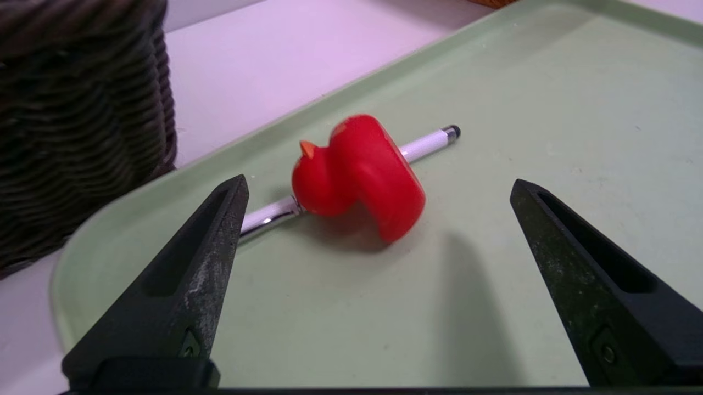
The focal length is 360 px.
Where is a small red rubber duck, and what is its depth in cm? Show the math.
Position in the image: (347, 171)
Edge pixels: (329, 142), (389, 242)
Span in pixels = sqrt((389 - 329)^2 + (242 - 142)^2) = 117 px
True span: about 4.5 cm
Depth = focal length * true span / span in pixels = 360 * 4.5 / 117 = 13.8 cm
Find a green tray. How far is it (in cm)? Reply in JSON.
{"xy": [564, 81], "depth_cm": 21.9}
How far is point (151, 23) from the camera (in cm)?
10.8
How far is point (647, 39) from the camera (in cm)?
24.9
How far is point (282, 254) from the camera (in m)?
0.146
